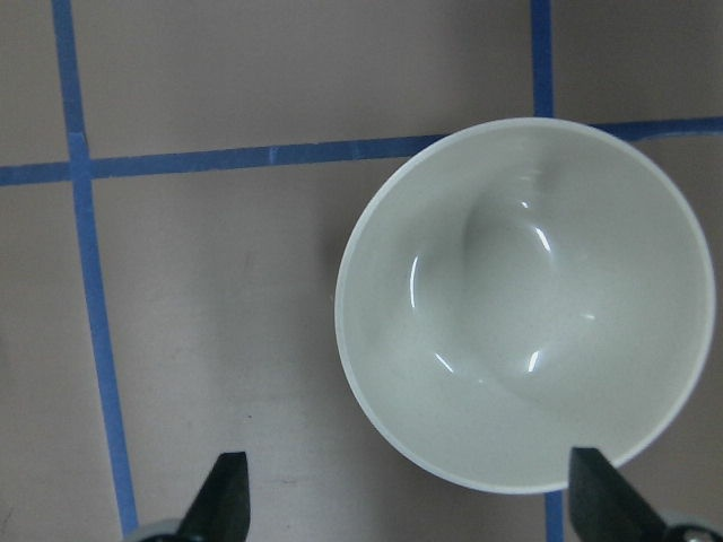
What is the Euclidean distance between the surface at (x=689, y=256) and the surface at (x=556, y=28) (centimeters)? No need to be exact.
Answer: Approximately 13 centimeters.
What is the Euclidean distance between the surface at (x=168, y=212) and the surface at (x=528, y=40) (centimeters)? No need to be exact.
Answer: Approximately 20 centimeters.
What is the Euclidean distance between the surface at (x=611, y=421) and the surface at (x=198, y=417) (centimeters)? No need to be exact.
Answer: Approximately 21 centimeters.
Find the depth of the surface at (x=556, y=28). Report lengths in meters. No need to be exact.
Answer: Estimated at 0.26 meters.
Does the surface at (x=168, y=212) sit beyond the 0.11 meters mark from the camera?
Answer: yes
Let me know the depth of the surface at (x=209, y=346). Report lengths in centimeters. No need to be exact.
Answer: That's 28 centimeters.
